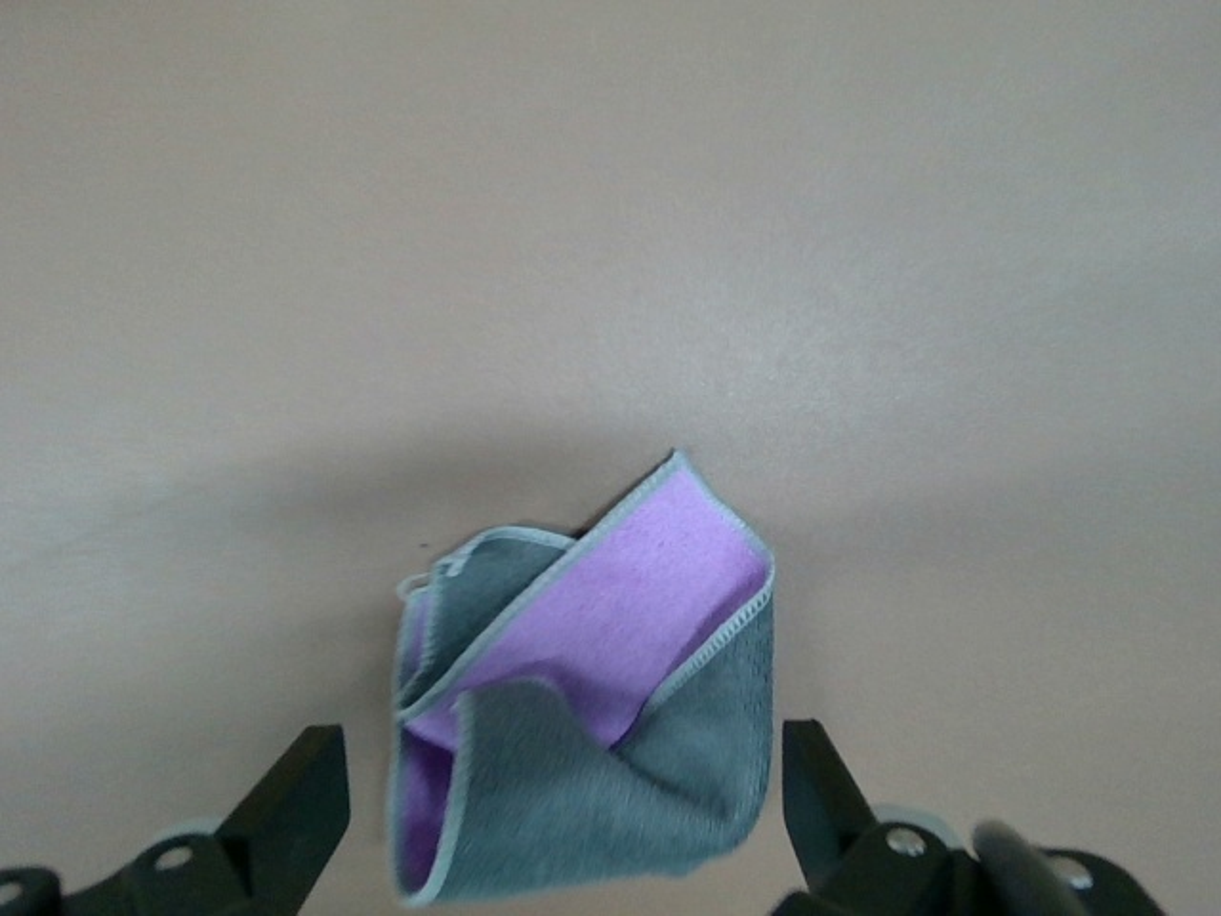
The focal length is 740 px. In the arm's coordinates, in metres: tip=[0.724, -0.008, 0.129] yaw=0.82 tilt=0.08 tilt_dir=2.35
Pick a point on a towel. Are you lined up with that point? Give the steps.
Towel: pixel (582, 682)
Going straight down, the gripper lands at: (583, 607)
Gap right in the image: about -0.001 m
Gap up in the image: about -0.028 m
Image right, in the arm's axes = (cos(yaw), sin(yaw)) = (cos(0.82), sin(0.82)) = (0.682, 0.731)
Image up, in the arm's axes = (-sin(yaw), cos(yaw)) = (-0.731, 0.682)
Move = gap right * image right + gap up * image up = -0.001 * (0.682, 0.731) + (-0.028) * (-0.731, 0.682) = (0.020, -0.020) m
Goal = tip + move = (0.724, -0.008) + (0.020, -0.020) = (0.744, -0.028) m
Length of the move = sqrt(0.020^2 + (-0.020)^2) = 0.028 m
Lined up (within 0.02 m)? 0.028 >= 0.02, so no
